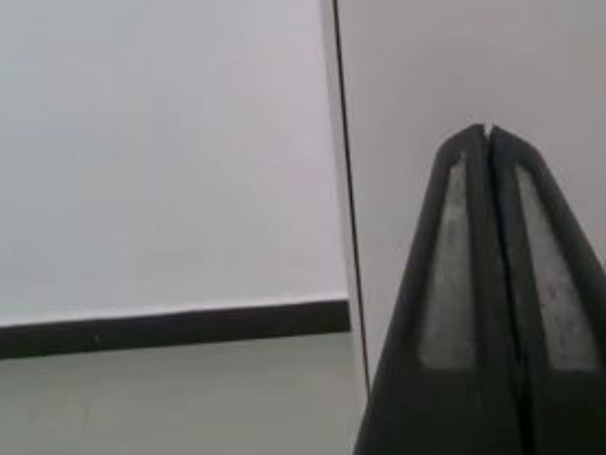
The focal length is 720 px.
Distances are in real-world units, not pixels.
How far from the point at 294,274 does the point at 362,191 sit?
0.466 m

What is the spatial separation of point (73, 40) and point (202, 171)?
0.673ft

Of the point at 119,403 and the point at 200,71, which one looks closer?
the point at 200,71

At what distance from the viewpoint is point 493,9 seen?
45.4 centimetres

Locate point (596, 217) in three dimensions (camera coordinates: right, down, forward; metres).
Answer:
(0.252, -0.008, 0.587)

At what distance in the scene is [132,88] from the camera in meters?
0.810

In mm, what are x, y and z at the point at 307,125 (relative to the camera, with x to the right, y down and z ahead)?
(6, -119, 839)

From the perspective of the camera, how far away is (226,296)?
1039 mm

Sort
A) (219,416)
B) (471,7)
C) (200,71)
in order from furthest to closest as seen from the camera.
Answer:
(219,416) → (200,71) → (471,7)

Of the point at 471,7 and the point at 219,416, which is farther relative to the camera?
the point at 219,416

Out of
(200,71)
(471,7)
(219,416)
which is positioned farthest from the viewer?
(219,416)

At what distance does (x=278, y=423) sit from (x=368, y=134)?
581mm

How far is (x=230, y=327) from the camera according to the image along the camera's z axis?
42.07 inches

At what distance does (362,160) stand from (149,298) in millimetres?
578

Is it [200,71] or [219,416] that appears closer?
[200,71]

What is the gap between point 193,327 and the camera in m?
1.068

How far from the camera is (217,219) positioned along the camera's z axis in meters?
0.941

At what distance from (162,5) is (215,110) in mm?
133

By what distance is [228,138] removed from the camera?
0.853 meters

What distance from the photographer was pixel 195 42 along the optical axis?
0.769 m

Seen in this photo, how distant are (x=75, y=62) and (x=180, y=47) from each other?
0.111 meters

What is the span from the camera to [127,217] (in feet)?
3.080

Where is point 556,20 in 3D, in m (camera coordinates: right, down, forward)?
(0.172, -0.141, 0.459)
